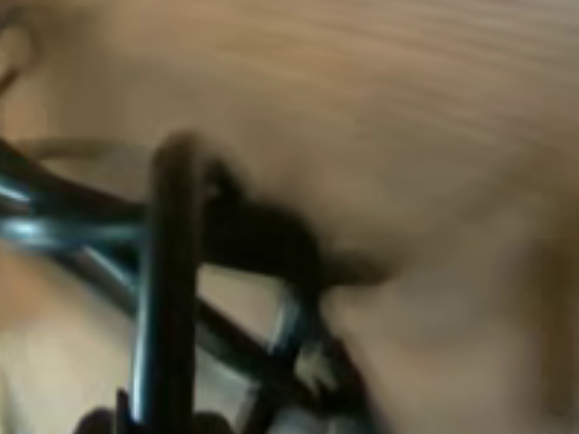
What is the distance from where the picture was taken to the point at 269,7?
0.694ft

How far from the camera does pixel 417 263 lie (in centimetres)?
18.5

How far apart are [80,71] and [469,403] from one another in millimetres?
241

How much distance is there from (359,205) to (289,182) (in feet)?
0.101

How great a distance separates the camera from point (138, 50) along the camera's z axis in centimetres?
30.1

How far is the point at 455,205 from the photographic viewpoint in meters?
0.169

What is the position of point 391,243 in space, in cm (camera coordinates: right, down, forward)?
(1.9, 0.5, 19.2)

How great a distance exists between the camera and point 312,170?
213 millimetres

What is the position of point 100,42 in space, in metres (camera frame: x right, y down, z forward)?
(-0.069, -0.064, 0.336)

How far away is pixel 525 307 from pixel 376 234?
0.138ft

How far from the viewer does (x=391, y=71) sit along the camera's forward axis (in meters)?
0.176

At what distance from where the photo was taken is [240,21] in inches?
8.95

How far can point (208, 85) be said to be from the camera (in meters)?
0.255

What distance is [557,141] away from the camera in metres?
0.142

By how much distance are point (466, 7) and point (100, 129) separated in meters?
0.236

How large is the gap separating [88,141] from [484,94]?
10.05 inches

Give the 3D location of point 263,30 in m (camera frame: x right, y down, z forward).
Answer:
(-0.006, -0.043, 0.217)

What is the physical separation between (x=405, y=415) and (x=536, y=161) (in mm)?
76
